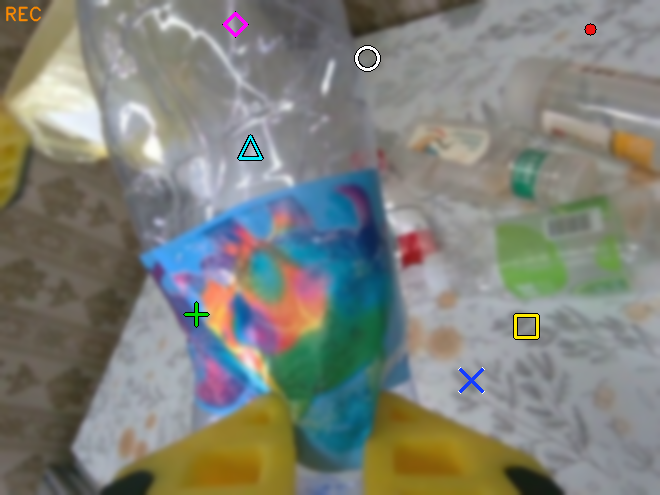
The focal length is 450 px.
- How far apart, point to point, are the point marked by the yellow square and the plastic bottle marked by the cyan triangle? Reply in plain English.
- It's about 31.0 centimetres.
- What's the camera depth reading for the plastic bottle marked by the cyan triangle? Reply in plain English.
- Roughly 9.2 centimetres.
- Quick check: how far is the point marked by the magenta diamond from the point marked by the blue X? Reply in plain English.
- My estimate is 32.5 centimetres.
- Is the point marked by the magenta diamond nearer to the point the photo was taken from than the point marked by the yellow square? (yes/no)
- Yes
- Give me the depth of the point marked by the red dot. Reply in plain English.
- 40.8 centimetres from the camera.
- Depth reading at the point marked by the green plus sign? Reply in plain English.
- Around 8.9 centimetres.
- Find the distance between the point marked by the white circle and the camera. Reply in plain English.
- Looks like 60.0 centimetres.
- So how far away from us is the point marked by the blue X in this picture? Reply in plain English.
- 35.0 centimetres from the camera.
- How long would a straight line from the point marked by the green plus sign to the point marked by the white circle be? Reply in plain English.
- I get 58.2 centimetres.
